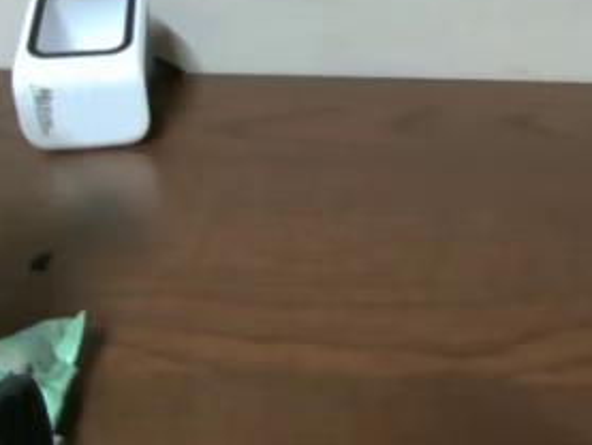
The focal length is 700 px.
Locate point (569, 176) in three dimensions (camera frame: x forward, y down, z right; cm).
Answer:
(44.3, -3.0, 18.3)

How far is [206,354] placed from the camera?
33.6cm

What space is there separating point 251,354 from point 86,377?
0.07 metres

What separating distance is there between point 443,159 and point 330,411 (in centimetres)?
22.6

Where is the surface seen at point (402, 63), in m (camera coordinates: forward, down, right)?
(0.573, -0.135, 0.091)

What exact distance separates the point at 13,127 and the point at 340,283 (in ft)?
1.00

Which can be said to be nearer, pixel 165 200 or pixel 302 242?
pixel 302 242

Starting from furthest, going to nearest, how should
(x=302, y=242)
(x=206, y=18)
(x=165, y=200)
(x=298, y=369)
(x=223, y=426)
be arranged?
(x=206, y=18) → (x=165, y=200) → (x=302, y=242) → (x=298, y=369) → (x=223, y=426)

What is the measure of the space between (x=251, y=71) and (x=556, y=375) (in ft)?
1.27

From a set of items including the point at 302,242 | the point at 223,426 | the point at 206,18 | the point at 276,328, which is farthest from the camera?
the point at 206,18

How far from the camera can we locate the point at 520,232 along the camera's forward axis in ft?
1.30

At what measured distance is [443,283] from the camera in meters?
0.36

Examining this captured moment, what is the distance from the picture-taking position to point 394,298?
357mm

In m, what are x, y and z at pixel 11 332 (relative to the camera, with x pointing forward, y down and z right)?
(0.358, 0.052, -0.135)

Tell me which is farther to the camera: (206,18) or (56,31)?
(206,18)

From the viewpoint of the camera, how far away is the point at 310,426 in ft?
0.97

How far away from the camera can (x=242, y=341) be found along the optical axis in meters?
0.34

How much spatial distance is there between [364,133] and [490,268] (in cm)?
17.2

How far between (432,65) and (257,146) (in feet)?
0.58

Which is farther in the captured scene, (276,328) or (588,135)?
(588,135)

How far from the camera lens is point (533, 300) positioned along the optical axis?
0.35m

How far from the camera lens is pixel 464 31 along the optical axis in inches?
21.59

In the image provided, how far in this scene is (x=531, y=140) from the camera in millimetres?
487
